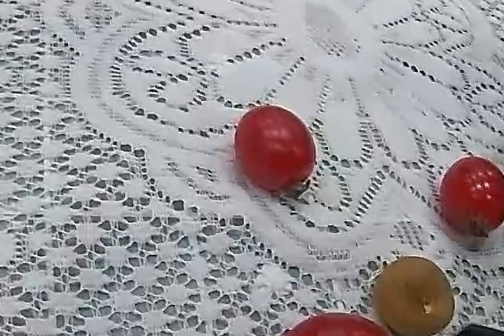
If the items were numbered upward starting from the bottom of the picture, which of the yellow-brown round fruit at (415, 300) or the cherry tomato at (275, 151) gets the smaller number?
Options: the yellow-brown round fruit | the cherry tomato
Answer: the yellow-brown round fruit
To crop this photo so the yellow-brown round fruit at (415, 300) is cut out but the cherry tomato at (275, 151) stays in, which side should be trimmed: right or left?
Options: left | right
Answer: right
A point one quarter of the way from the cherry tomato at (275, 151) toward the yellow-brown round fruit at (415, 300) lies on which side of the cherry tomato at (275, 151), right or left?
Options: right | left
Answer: right
